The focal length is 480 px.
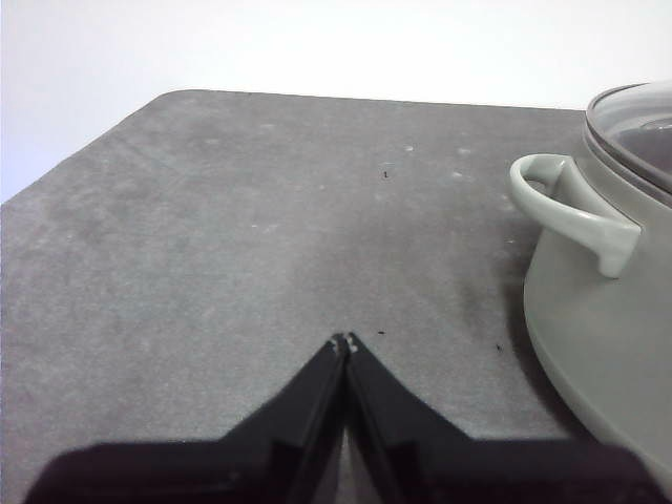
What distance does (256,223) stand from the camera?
0.412 metres

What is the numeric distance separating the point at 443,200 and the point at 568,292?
0.243 meters

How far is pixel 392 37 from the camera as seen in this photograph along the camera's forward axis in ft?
2.299

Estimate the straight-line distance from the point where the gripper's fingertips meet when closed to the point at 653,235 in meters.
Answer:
0.129

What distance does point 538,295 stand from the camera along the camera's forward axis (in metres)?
0.264

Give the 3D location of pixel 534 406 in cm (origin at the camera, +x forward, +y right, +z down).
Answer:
(25.9, 10.3, 8.3)

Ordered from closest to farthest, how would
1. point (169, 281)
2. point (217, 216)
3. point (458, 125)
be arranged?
point (169, 281), point (217, 216), point (458, 125)

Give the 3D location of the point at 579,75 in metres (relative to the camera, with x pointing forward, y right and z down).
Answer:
(0.721, 0.354, -0.267)

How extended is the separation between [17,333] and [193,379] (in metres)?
0.120

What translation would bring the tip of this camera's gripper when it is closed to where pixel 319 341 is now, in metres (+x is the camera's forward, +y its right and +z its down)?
(0.161, -0.015, 0.028)

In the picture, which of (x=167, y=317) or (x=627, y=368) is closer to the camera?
(x=627, y=368)

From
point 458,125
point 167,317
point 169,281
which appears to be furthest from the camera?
point 458,125

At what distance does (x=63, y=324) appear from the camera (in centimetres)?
29.9

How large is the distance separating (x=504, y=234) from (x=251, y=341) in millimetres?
237

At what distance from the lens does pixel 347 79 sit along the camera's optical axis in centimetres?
73.0

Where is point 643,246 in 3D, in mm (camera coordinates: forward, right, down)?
(184, 115, -2)

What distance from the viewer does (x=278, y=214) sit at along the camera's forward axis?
42.6 cm

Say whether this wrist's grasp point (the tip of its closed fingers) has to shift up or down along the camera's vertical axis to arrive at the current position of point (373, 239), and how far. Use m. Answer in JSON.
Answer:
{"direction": "up", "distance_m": 0.037}

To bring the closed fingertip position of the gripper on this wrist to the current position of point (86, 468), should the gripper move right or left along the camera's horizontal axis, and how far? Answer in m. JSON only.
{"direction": "left", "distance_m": 0.029}

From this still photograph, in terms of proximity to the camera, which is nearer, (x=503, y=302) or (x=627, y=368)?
(x=627, y=368)

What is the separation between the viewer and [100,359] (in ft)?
0.904

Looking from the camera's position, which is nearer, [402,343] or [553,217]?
[553,217]

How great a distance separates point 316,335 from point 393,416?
0.215 metres

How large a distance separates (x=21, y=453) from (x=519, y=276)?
1.059 feet

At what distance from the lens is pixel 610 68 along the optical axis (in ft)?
2.343

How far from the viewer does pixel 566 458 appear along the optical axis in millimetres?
54

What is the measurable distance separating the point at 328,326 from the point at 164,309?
0.108 meters
